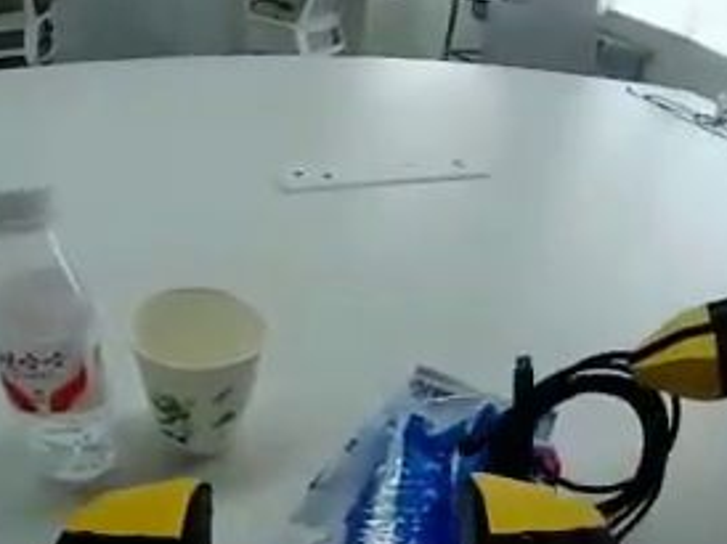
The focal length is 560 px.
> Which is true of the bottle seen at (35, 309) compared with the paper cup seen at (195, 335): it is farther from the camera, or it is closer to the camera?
Closer.
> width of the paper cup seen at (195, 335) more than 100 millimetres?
No.
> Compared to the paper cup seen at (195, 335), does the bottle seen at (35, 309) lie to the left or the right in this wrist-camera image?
Left.
